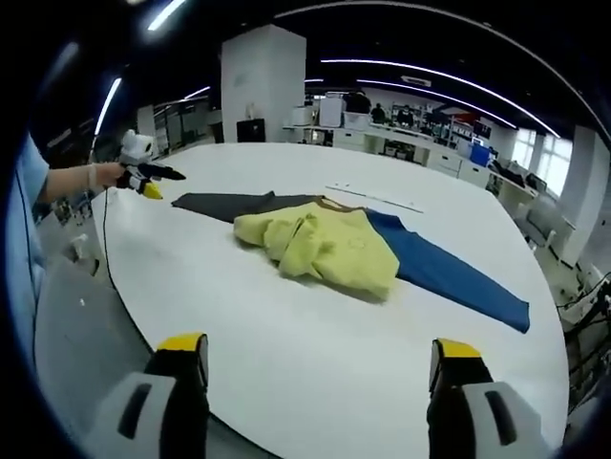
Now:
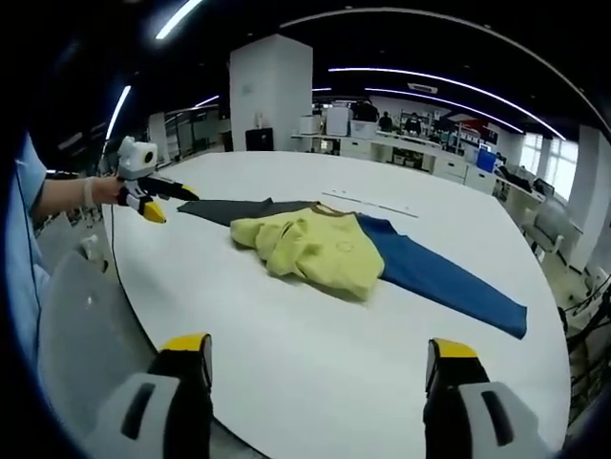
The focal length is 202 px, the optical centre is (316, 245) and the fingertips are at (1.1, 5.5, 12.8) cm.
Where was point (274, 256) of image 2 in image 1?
[287, 255]
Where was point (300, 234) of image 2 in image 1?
[311, 232]
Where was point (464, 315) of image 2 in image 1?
[474, 311]
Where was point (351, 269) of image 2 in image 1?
[369, 268]
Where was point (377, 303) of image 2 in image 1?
[395, 303]
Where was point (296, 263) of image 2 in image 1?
[312, 263]
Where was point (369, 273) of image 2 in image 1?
[388, 273]
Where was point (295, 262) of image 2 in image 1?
[311, 262]
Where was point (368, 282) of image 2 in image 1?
[389, 282]
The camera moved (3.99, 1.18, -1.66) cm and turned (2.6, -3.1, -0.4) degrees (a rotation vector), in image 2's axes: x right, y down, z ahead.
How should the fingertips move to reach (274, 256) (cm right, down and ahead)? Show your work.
Match in image 1: (287, 255)
Lens distortion: small
Without the rotation = (287, 255) rotated by (-2.6, 3.1, 0.4) degrees = (298, 264)
Disparity in x = 298 - 274 = 24 px
Pixels from centre = 298 - 316 = -18 px
Depth = (focal length * move right - pixels from centre * move ahead) / disparity = (202 * 3.99 - (-18) * (-1.66)) / 24 = (805.98 - 29.88) / 24 = 776.1 / 24 = 32.3 cm
Right of the camera = (x - centre x) * depth / focal length = (274 - 316) * 32.3 / 202 = -6.7 cm
Down from the camera = (y - centre y) * depth / focal length = (256 - 245) * 32.3 / 202 = 1.8 cm
From the fingertips = (right, down, depth) - fingertips = (-6.7, 1.8, 32.3) - (1.1, 5.5, 12.8) = (-7.8, -3.7, 19.5) cm
Between the fingers? no
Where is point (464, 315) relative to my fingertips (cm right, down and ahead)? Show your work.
Match in image 1: (474, 311)
Lens distortion: too large to triangulate
Estimated depth: about 23.6 cm
Right of the camera: about 22.8 cm
Down from the camera: about 10.7 cm
From the fingertips = (right, down, depth) - fingertips = (22.8, 10.7, 23.6) - (1.1, 5.5, 12.8) = (21.7, 5.2, 10.8) cm
Between the fingers? no
